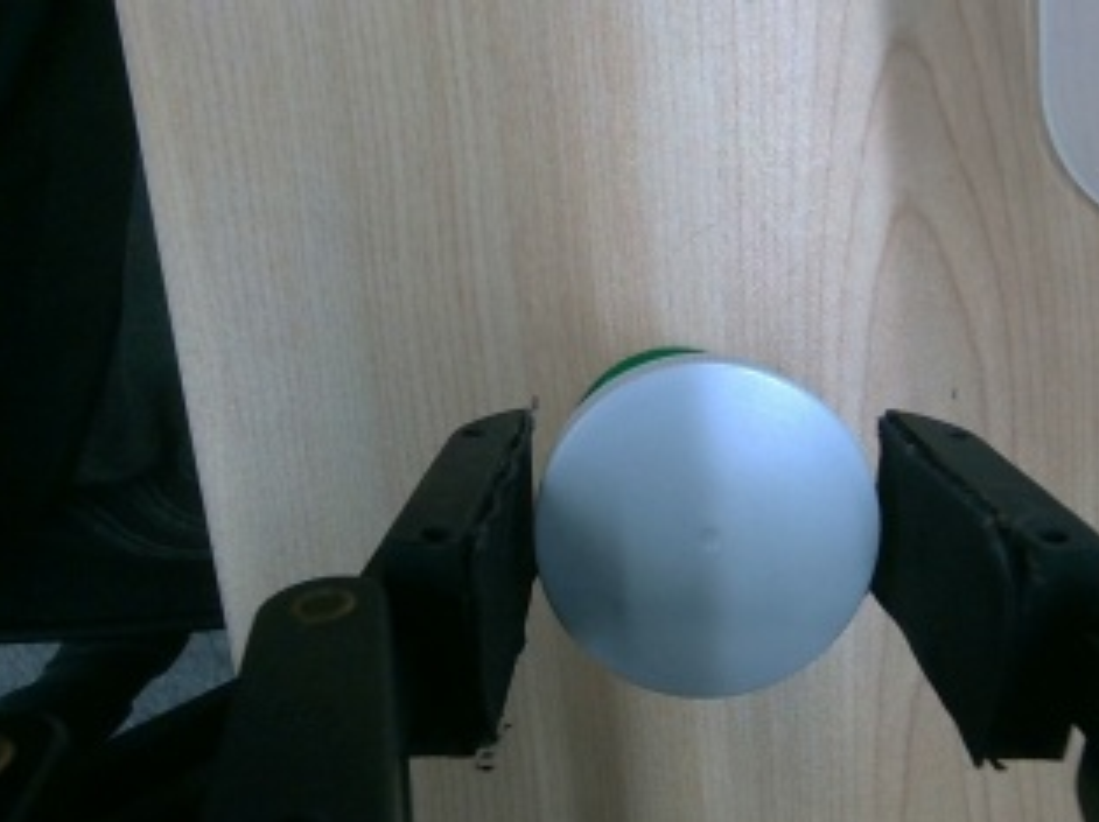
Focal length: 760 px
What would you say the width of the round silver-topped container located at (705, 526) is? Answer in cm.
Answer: 3.9 cm.
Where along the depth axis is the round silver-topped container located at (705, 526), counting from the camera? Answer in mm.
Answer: 85 mm.
